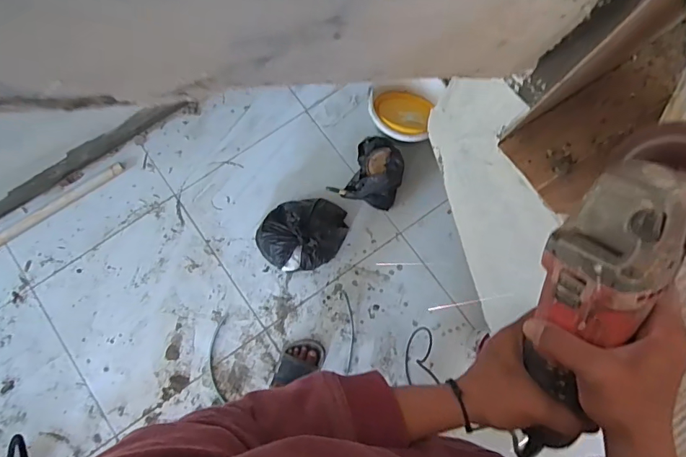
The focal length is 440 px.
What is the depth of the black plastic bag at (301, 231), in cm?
127.6
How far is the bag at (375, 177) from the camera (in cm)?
129.7
